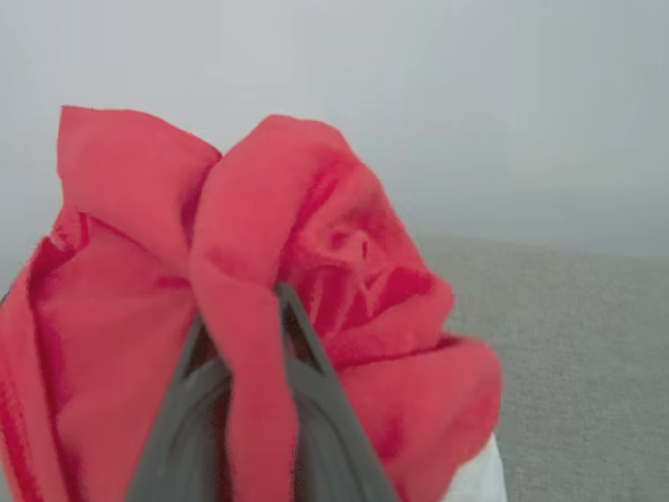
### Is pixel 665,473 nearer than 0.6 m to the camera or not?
Yes

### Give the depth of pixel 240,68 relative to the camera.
42.7 cm

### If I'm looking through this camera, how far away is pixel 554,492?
26.9 cm

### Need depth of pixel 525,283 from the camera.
36.0 cm

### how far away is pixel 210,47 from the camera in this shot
41.7 cm

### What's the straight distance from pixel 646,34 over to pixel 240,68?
29.6 cm

